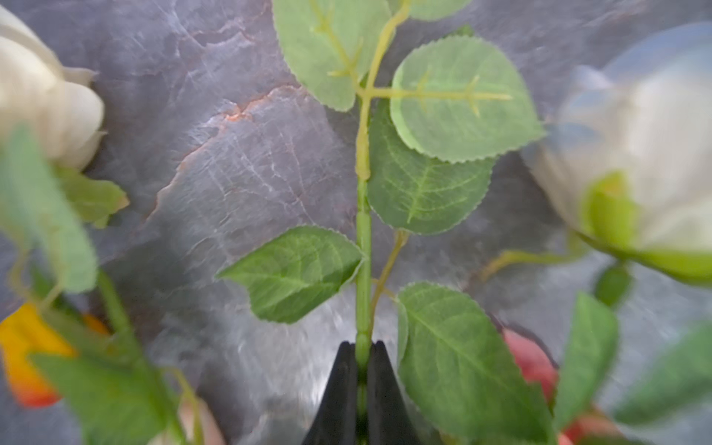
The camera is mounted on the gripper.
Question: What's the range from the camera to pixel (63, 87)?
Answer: About 10.4 cm

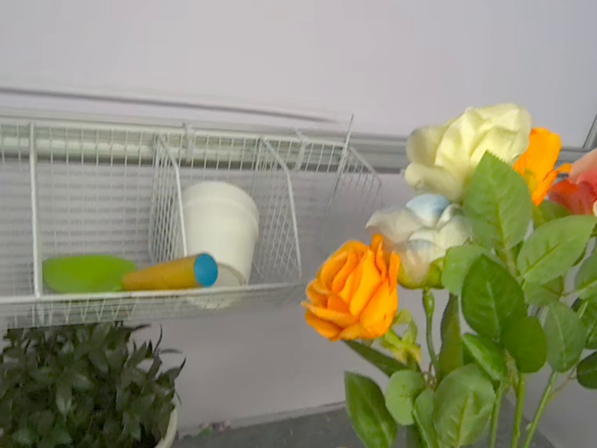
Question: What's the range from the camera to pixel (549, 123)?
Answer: About 77.9 cm

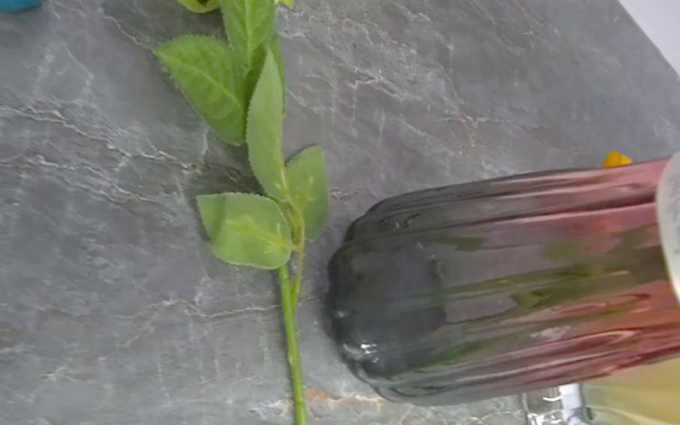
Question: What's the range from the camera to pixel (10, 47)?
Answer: About 20.7 cm

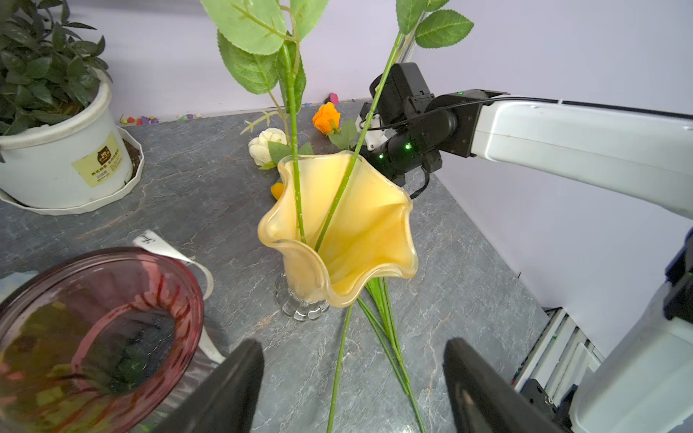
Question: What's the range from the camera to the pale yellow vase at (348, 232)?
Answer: About 28.6 cm

